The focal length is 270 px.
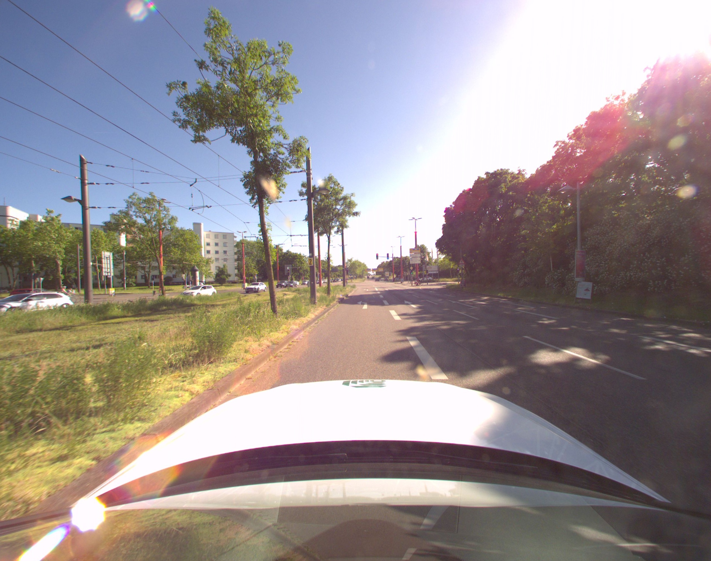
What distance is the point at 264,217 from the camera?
7.97 meters

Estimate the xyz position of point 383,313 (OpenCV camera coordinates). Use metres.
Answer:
(1.04, 1.53, 11.99)

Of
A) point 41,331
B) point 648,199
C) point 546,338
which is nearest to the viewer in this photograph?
point 546,338

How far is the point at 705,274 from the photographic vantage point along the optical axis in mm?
10968

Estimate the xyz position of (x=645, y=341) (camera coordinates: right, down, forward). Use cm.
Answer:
(677, 146, 633)

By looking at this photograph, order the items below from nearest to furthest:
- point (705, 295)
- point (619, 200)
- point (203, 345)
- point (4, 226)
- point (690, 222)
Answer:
point (203, 345) < point (705, 295) < point (690, 222) < point (619, 200) < point (4, 226)

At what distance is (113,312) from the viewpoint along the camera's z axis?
11.2 meters

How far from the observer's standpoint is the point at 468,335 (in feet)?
23.1

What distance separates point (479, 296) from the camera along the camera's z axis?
72.3 ft

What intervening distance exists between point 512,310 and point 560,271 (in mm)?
9567

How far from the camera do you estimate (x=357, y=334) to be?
7350 mm

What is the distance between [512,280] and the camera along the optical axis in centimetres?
2702

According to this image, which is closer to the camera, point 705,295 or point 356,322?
point 356,322

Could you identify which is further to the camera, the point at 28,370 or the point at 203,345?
the point at 203,345

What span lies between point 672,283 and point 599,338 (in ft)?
35.4

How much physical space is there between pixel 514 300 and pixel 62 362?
20863 millimetres

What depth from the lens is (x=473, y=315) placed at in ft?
35.9

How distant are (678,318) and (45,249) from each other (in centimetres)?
7018

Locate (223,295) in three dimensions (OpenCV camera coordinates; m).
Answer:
(-11.77, 1.37, 22.79)

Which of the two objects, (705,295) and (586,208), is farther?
(586,208)

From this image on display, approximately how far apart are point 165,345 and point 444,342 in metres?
6.08

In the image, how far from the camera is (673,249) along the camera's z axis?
44.3 ft

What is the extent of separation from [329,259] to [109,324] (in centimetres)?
1280
